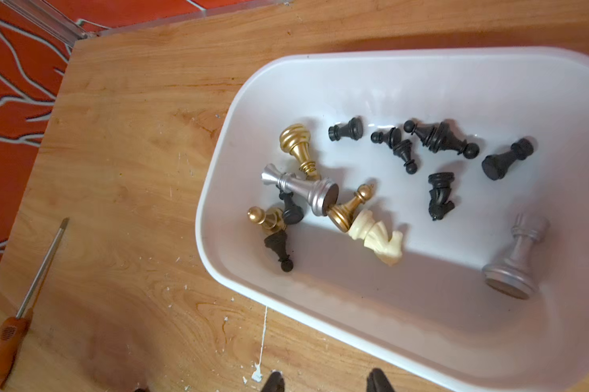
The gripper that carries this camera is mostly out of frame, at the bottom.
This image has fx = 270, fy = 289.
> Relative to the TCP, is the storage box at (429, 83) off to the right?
Yep
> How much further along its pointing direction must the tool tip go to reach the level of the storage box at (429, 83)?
13.3 centimeters
